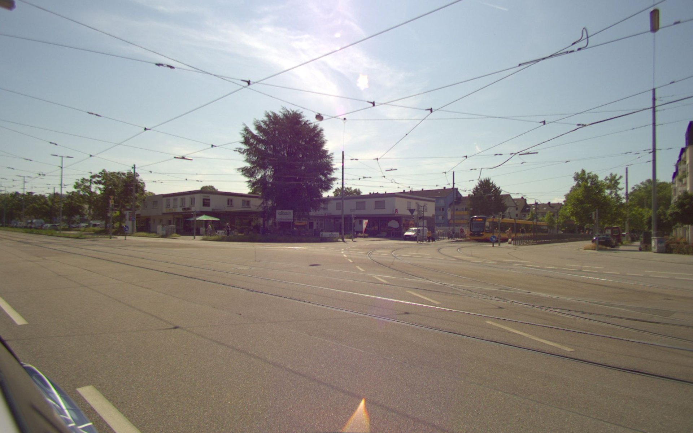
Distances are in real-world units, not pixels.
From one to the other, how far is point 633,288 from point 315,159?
4472cm

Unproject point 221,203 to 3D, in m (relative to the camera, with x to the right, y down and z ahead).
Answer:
(-19.72, -1.93, 59.18)

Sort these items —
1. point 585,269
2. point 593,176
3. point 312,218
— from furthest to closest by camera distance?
point 312,218 → point 593,176 → point 585,269

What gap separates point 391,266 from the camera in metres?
15.4

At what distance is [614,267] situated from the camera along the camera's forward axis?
1741 centimetres

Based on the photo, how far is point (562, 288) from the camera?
9616 millimetres

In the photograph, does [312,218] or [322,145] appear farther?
[312,218]

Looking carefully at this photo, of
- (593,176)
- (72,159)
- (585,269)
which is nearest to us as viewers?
(585,269)

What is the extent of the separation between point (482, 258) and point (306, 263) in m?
11.1

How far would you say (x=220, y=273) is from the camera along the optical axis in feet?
38.9

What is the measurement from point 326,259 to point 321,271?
4.91 meters

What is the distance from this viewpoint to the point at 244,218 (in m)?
58.7

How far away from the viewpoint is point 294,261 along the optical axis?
16437 mm

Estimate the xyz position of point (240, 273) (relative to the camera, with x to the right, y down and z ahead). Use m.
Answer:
(-3.31, 1.86, 11.82)

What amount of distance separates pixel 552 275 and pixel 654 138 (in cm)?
2279

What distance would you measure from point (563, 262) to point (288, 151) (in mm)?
38567

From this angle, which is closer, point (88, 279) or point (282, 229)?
point (88, 279)

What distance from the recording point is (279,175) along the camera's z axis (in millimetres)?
48297

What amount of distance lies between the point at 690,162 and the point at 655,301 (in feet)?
166

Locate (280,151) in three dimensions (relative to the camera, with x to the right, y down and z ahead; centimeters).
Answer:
(-901, -927, 5334)

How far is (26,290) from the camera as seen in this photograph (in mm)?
8067

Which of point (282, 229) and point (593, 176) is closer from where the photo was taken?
point (593, 176)

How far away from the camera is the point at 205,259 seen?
55.1 ft
